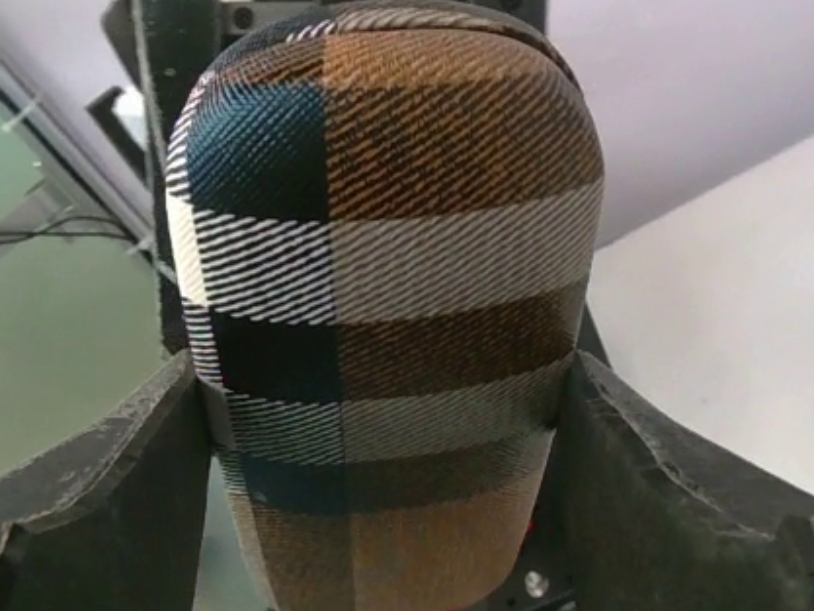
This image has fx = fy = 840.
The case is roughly 6 cm across.
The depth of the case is 11 cm.
